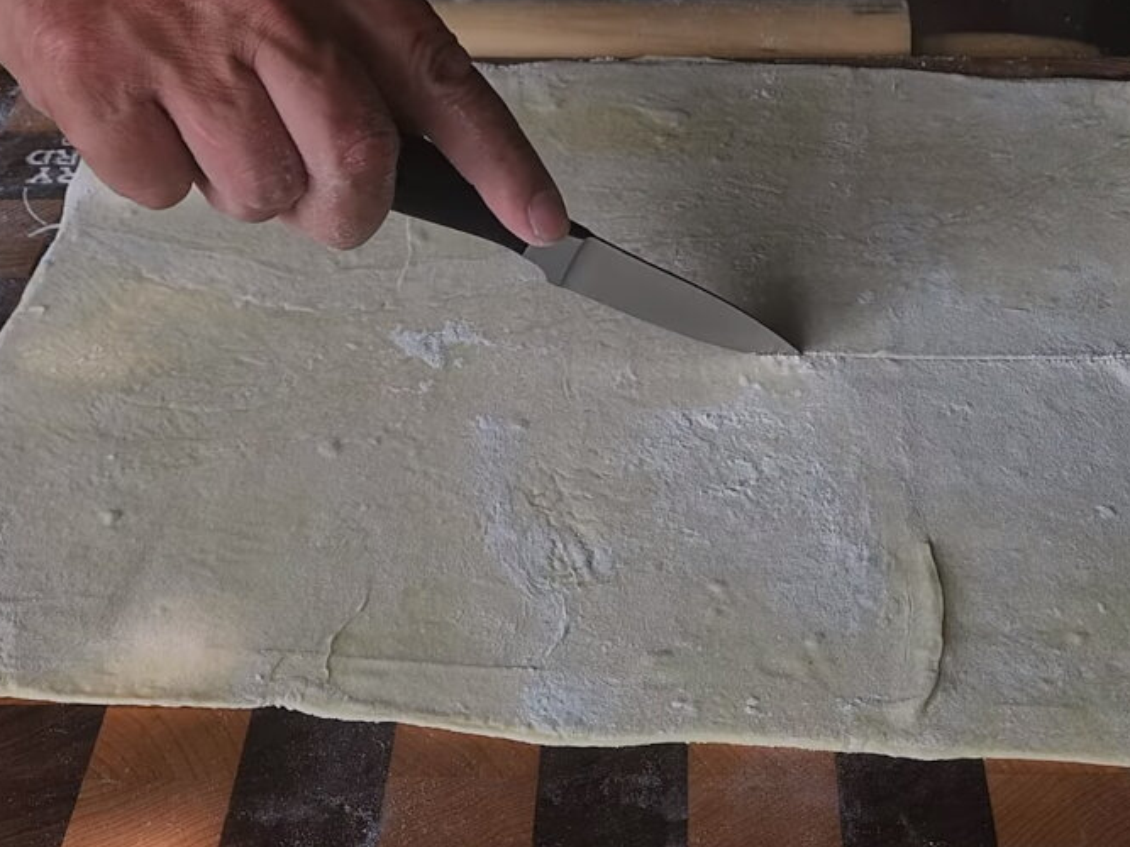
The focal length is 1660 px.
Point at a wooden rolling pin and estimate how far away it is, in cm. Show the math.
Pixel: (678, 26)
Edge pixels: (441, 16), (908, 26)
Apparent size = √((908 - 441)² + (26 - 16)²) = 467 px
Real size ≈ 18.3 cm
Depth = focal length · real size / apparent size = 1660 · 18.3 / 467 = 65.0 cm
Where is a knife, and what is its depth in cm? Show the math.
Pixel: (580, 261)
Edge pixels: (400, 173), (793, 354)
Apparent size = √((793 - 400)² + (354 - 173)²) = 433 px
Real size ≈ 13.0 cm
Depth = focal length · real size / apparent size = 1660 · 13.0 / 433 = 49.8 cm
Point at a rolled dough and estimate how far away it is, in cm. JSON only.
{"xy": [648, 468], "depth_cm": 47.6}
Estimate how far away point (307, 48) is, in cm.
42.0
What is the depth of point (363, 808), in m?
0.41
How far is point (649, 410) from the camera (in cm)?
49.3
